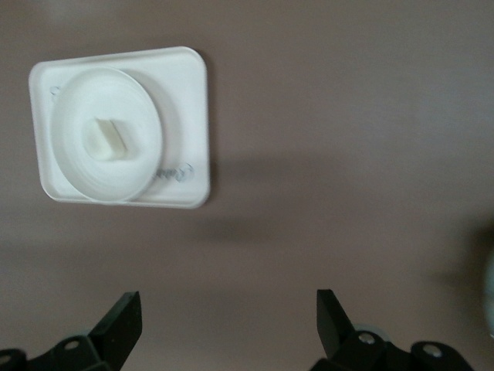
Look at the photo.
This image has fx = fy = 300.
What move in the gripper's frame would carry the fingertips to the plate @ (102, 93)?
8.2 inches left; 6.6 inches up; 12.2 inches forward

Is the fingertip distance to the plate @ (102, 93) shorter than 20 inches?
yes

